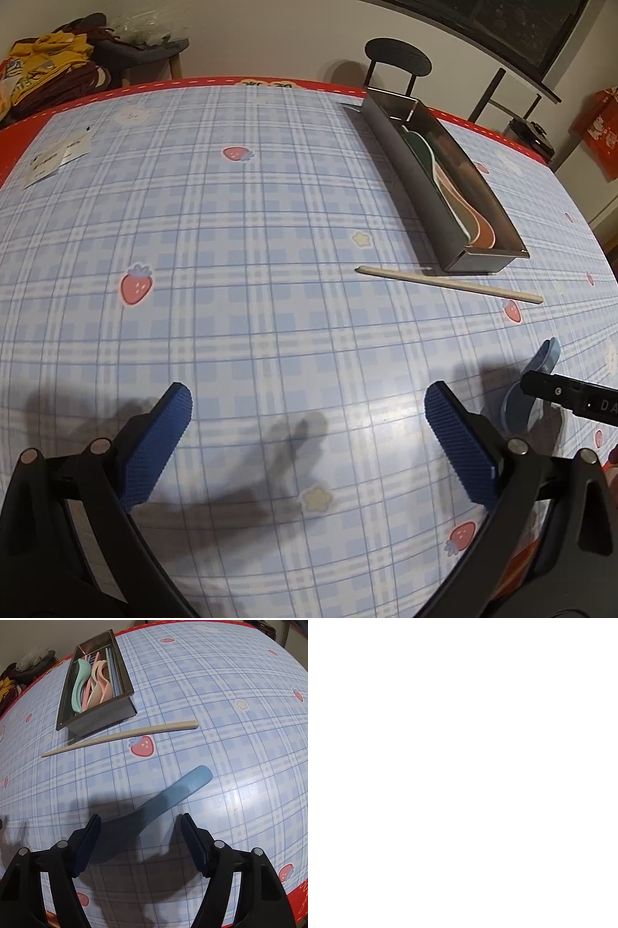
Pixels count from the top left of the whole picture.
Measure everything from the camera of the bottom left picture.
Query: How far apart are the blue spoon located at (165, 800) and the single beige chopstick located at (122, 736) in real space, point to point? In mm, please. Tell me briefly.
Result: 84 mm or so.
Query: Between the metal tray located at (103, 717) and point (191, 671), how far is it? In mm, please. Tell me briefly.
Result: roughly 144 mm
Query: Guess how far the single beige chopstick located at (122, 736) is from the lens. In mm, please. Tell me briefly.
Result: The single beige chopstick located at (122, 736) sits about 156 mm away.
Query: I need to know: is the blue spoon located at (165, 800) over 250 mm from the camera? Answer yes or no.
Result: no
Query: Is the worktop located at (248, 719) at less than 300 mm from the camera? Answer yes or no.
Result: yes
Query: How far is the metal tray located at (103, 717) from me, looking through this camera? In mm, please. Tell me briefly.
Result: It's 147 mm away.
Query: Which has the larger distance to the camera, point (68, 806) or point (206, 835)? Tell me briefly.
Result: Point (68, 806), by depth.
